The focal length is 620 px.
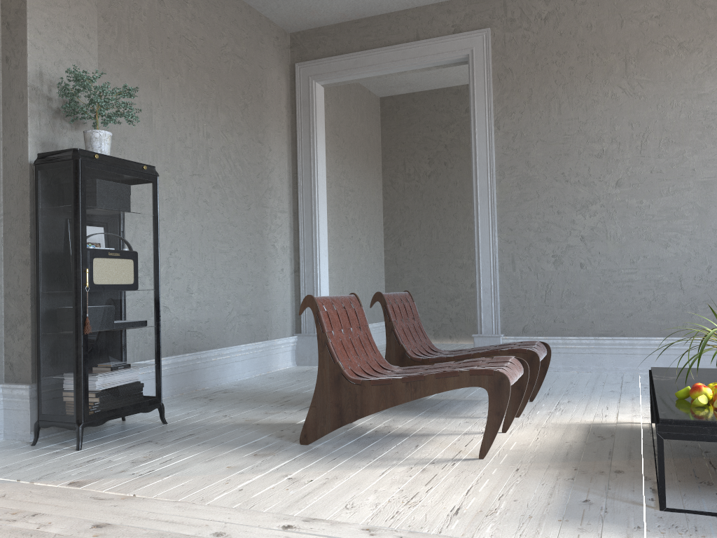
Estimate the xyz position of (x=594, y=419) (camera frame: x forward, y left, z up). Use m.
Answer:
(3.33, -1.12, -0.81)

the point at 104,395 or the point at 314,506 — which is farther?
the point at 104,395

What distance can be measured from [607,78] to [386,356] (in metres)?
3.06

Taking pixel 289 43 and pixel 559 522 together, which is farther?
pixel 289 43

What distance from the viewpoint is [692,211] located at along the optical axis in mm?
4808

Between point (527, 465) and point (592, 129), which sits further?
point (592, 129)

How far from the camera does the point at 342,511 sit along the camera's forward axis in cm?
206

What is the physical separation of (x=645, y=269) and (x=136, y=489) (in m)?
4.05

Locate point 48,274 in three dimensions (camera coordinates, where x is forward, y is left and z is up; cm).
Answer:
(309, 168, -3)

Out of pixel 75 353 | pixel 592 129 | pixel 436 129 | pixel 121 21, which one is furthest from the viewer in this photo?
pixel 436 129

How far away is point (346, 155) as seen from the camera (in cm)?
735

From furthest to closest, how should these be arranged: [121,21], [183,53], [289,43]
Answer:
1. [289,43]
2. [183,53]
3. [121,21]

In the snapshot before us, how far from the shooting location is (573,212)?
203 inches

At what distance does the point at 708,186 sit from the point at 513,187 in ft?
4.91

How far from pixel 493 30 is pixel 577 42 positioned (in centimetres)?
73

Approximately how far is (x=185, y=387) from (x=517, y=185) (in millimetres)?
3136

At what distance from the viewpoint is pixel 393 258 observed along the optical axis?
826cm

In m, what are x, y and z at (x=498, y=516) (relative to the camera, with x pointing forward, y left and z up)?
(1.98, -0.36, -0.79)

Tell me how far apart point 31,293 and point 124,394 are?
0.71m

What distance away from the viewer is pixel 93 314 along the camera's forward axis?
308 cm

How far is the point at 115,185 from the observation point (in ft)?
10.6

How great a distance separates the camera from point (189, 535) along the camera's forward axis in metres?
1.89

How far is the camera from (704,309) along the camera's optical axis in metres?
4.77
